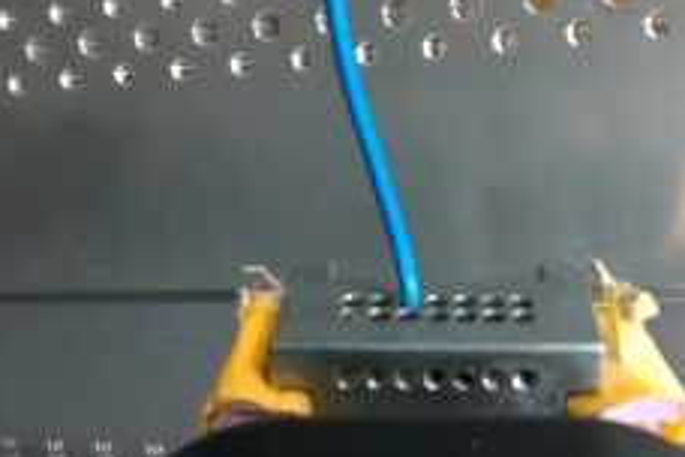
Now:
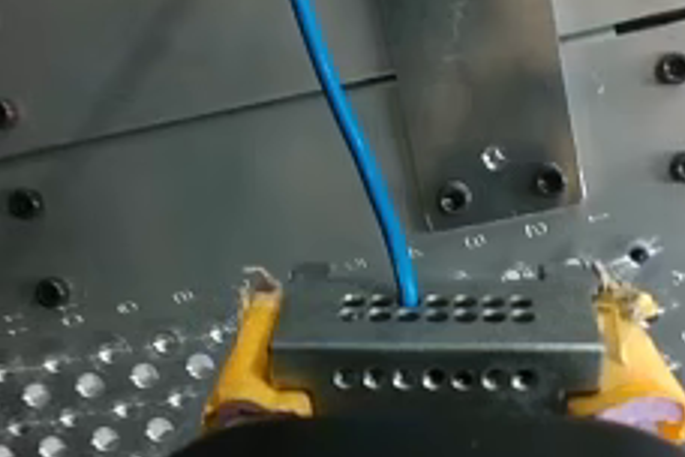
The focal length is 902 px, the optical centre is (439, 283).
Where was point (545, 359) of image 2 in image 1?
moved
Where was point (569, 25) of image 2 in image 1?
out of view
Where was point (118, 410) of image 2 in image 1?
out of view
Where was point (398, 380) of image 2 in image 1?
moved
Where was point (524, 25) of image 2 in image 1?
out of view
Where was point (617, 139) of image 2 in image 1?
out of view
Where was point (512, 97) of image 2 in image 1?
out of view
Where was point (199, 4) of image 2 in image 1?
out of view
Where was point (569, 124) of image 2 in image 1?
out of view
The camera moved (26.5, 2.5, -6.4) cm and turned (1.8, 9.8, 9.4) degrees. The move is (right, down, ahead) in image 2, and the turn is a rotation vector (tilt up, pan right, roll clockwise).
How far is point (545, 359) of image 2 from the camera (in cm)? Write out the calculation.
In image 1: it moved, so can't triangulate
Estimated depth ≈ 11.5 cm
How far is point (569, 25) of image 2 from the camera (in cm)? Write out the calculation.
In image 1: out of view, so can't triangulate
Estimated depth ≈ 29.0 cm
